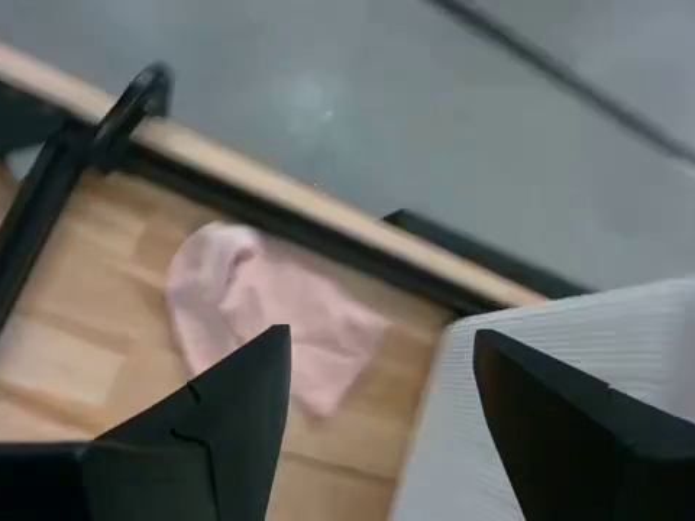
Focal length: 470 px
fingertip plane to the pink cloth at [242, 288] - 0.20 metres.
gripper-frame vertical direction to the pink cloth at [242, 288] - Down.
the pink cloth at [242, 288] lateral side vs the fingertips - Left.
